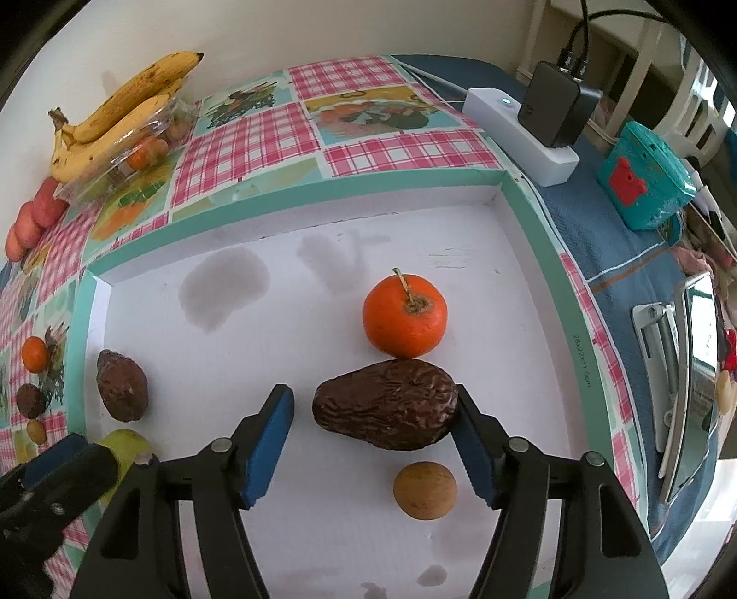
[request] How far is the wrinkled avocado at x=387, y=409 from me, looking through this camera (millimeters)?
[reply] Somewhere near 93 mm.
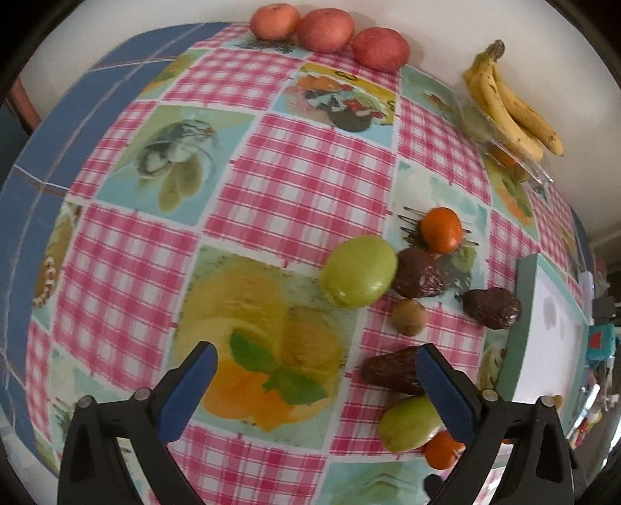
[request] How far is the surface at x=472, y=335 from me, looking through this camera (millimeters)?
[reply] Somewhere near 169 mm.
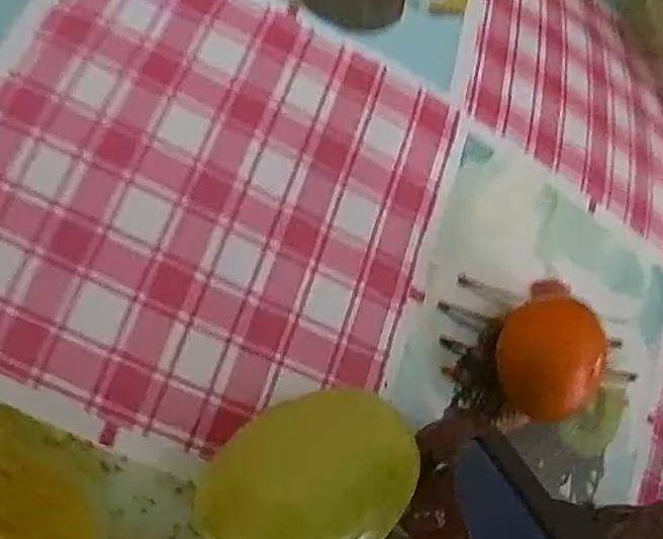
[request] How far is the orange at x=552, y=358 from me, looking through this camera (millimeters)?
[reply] Somewhere near 158 mm.
